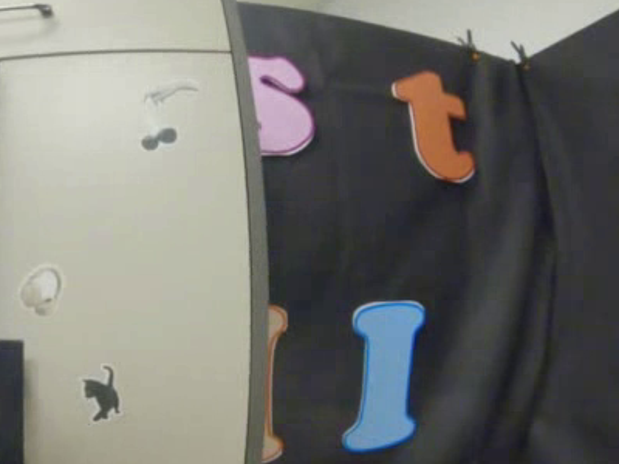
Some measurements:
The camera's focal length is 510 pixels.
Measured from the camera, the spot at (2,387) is 349 mm away.
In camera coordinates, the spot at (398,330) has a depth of 947 mm.
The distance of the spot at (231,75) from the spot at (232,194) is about 157 mm.
